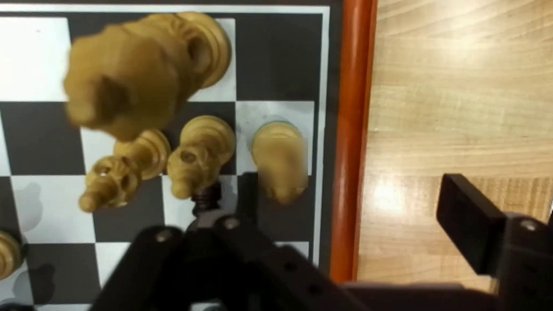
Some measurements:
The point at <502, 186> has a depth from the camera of 23.9 centimeters.
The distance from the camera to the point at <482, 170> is 23.6 centimeters.
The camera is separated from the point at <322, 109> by 20.3 centimeters.
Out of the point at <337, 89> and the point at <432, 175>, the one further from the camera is the point at <432, 175>.
